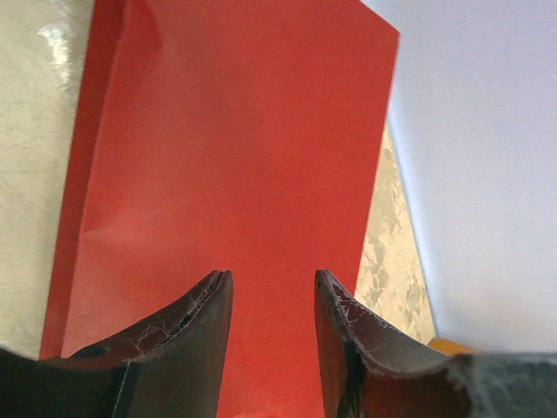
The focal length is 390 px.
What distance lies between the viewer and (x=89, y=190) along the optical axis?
218 mm

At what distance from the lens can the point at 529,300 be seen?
1.606 ft

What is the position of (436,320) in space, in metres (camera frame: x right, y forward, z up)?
(0.260, 0.619, -0.183)

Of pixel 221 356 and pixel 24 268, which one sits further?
pixel 24 268

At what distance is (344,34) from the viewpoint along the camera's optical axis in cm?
31.4

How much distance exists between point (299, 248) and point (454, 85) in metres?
0.274

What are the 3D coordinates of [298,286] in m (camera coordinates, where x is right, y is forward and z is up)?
(0.016, 0.314, -0.064)

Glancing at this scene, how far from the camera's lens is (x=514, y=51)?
0.366 meters

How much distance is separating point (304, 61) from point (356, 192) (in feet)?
0.392

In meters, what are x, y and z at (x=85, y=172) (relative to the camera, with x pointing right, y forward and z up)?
(-0.110, 0.221, 0.021)

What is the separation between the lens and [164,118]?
0.779 feet

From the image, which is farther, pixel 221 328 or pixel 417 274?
pixel 417 274

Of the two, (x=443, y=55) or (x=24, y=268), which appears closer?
(x=24, y=268)

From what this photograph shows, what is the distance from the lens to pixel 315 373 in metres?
0.333

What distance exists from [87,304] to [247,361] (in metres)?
0.125

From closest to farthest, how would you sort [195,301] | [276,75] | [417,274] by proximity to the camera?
[195,301] → [276,75] → [417,274]

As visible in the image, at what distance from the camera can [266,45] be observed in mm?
275

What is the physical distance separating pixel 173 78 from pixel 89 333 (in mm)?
161

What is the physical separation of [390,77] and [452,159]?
180mm

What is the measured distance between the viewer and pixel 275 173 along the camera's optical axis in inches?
11.52

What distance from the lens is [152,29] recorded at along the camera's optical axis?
0.734 feet

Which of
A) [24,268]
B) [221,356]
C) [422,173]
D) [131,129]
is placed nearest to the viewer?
[221,356]

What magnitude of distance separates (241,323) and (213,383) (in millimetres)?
175
